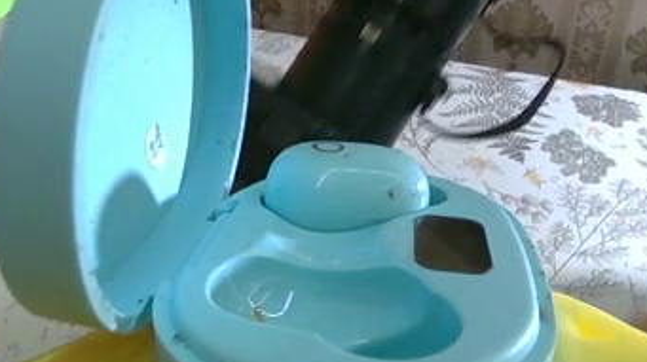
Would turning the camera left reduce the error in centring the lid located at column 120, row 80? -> Yes.
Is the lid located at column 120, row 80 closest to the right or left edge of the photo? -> Left.
